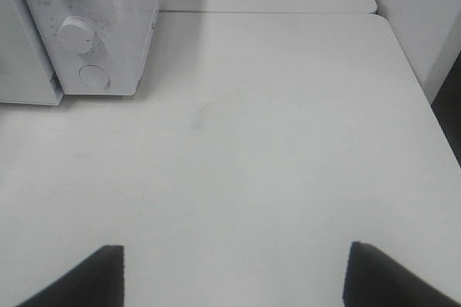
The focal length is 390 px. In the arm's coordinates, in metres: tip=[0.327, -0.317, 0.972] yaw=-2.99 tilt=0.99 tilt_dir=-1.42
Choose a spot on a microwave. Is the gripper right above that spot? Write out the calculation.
Microwave: at (104, 46)
Going straight down, the gripper lands: below the image
Gap right in the image ≈ -0.145 m
Gap up in the image ≈ 0.339 m
Image right, in the arm's axes = (cos(yaw), sin(yaw)) = (cos(-2.99), sin(-2.99)) = (-0.989, -0.151)
Image up, in the arm's axes = (-sin(yaw), cos(yaw)) = (0.151, -0.989)
Move = gap right * image right + gap up * image up = -0.145 * (-0.989, -0.151) + 0.339 * (0.151, -0.989) = (0.195, -0.313) m
Goal = tip + move = (0.327, -0.317) + (0.195, -0.313) = (0.522, -0.630) m
Length of the move = sqrt(0.195^2 + (-0.313)^2) = 0.369 m
Lined up (within 0.02 m)? 0.369 >= 0.02, so no
